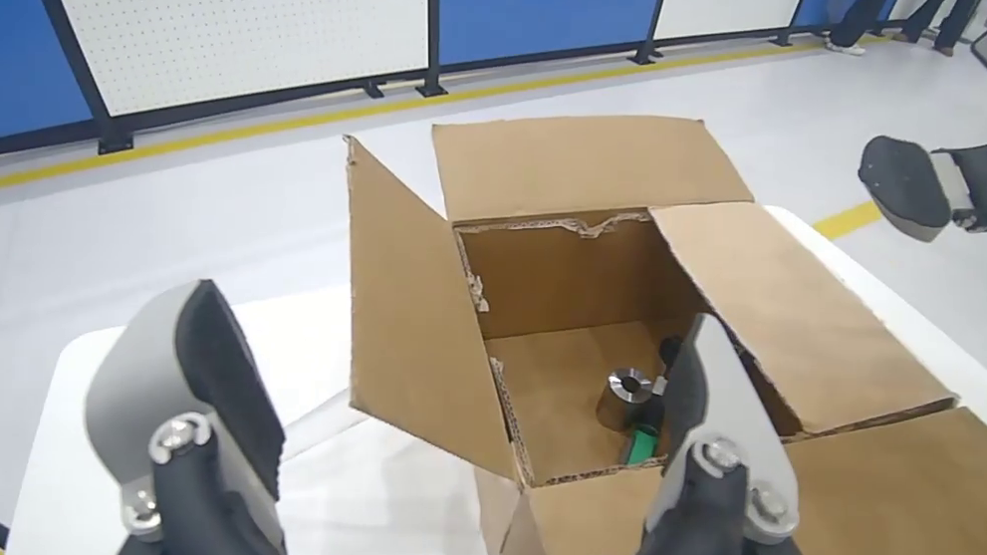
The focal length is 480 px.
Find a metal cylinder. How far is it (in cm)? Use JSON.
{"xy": [629, 390], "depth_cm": 43.4}
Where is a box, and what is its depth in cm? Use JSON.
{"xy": [582, 239], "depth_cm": 44.2}
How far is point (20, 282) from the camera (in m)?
1.438
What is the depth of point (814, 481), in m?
0.249
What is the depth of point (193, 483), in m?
0.070
